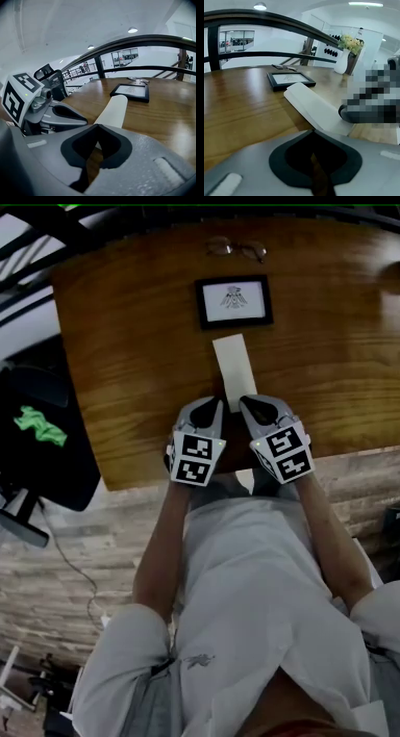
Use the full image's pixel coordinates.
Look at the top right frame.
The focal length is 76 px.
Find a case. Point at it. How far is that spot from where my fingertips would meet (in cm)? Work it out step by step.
Where the fingertips would meet: pixel (316, 128), depth ≈ 11.0 cm
Case: pixel (311, 100), depth ≈ 15.9 cm
Ahead = object depth - fingertip depth = 15.9 - 11.0 = 4.9 cm
Right of the fingertips ≈ -0.9 cm
Down from the fingertips ≈ -4.0 cm
Distance = √(ahead² + right² + down²) = √(4.9² + (-0.9)² + (-4.0)²) = 6.4 cm
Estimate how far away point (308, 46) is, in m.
1.980
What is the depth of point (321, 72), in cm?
46.6
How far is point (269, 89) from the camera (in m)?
0.189
